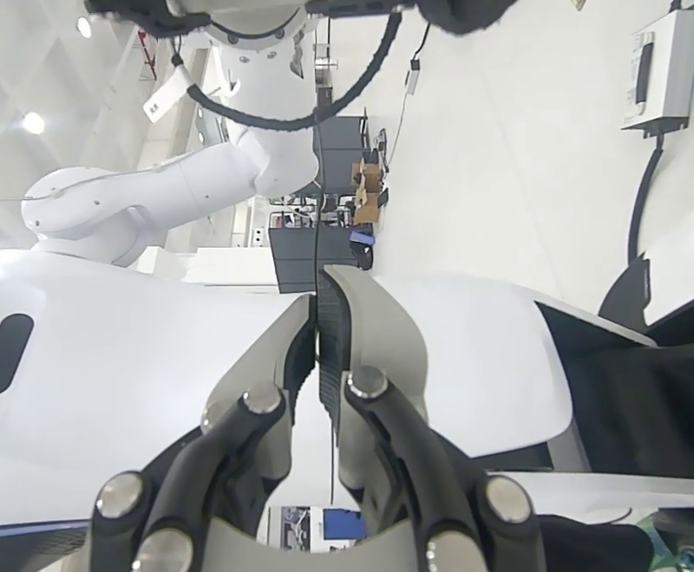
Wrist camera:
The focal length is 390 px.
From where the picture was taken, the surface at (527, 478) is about 13.4 inches away.
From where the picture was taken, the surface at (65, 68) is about 175.6 inches away.
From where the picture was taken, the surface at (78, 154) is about 186.0 inches away.
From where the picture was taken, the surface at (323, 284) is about 4.6 inches away.
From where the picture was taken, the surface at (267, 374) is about 3.6 inches away.
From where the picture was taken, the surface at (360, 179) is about 182.5 inches away.
